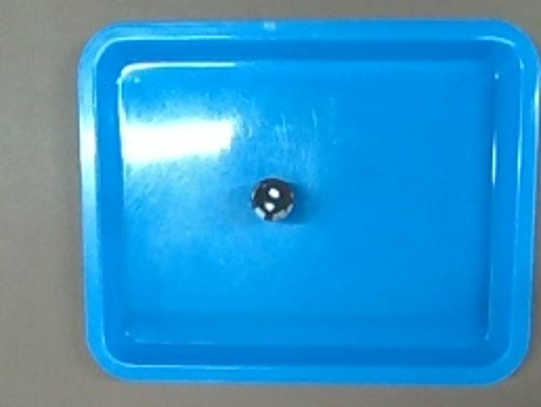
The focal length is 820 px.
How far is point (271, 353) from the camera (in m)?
0.634
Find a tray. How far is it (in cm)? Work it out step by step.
Pixel: (160, 309)
Opposite edges: (82, 203), (535, 203)
Size in the image = 535 − 82 = 453 px
Real size ≈ 33.4 cm
Depth = focal length × real size ÷ size in the image = 820 × 33.4 ÷ 453 = 60.5 cm
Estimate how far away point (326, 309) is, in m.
0.636
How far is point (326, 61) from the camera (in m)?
0.608
